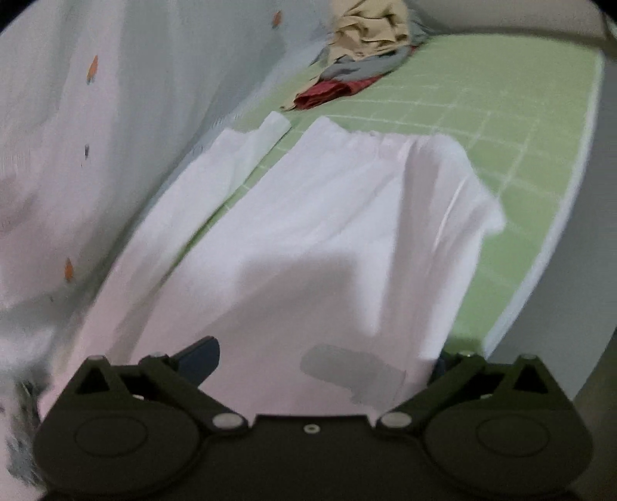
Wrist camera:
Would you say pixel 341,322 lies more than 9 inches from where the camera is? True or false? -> false
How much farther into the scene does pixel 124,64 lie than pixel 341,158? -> approx. 4.7 inches
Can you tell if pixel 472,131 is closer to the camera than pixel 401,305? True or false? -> false
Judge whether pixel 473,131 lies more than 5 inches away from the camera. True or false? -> true
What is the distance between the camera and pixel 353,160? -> approx. 10.1 inches
